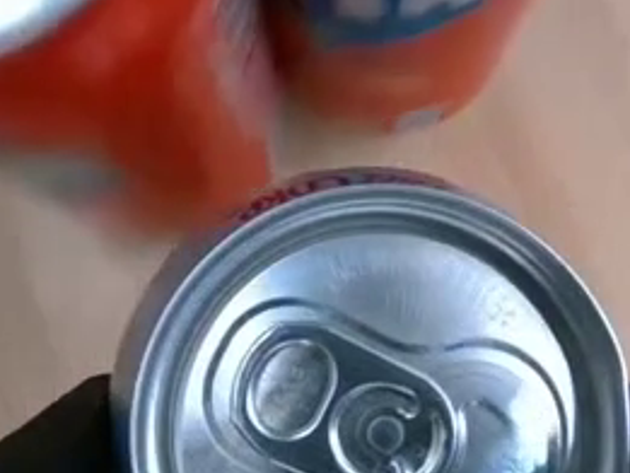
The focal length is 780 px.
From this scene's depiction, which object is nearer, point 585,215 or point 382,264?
point 382,264

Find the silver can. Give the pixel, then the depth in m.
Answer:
[375, 409], 0.087 m

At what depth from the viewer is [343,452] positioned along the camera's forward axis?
8.6cm

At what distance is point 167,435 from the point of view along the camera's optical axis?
3.33 inches

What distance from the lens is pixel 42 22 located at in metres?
0.10

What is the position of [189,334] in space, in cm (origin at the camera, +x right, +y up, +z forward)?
(-1.4, -1.1, 8.6)

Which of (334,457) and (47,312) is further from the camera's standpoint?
(47,312)

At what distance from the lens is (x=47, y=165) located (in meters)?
0.12

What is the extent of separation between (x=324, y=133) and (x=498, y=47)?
5.7 cm

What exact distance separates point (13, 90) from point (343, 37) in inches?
2.71

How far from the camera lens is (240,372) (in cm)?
8.7

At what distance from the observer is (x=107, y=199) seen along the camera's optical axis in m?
0.15

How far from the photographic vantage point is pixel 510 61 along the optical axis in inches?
8.66

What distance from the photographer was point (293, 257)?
0.09 metres

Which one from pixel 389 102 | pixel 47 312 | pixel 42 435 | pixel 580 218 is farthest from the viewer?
pixel 47 312

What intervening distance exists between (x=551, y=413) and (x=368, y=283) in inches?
1.01

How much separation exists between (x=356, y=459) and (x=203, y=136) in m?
0.08

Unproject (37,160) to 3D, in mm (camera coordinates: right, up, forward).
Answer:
(-43, 12, 121)
